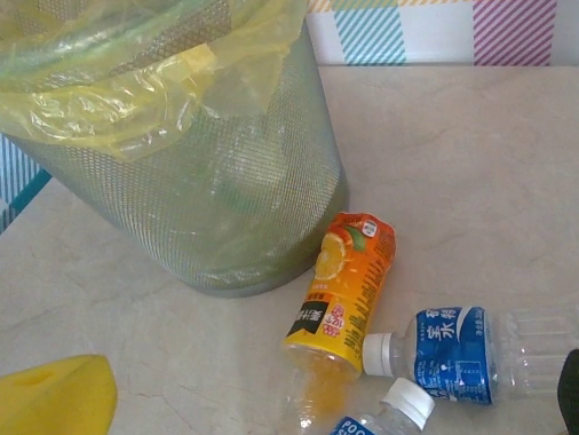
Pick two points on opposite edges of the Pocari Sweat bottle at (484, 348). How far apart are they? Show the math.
Physical span ≈ 6.1 cm
Edges: (484, 309), (485, 404)
Apparent span = sqrt((485 - 484)^2 + (404 - 309)^2) = 95 px
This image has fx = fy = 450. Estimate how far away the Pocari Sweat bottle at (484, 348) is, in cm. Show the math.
Distance = focal length * physical span / apparent span = 450 * 6.1 / 95 = 28.9 cm
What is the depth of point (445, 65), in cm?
57.8
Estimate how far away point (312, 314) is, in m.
0.333
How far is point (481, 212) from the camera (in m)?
0.422
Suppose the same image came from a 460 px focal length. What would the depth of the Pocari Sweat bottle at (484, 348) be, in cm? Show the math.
Distance = focal length * physical span / apparent span = 460 * 6.1 / 95 = 29.5 cm
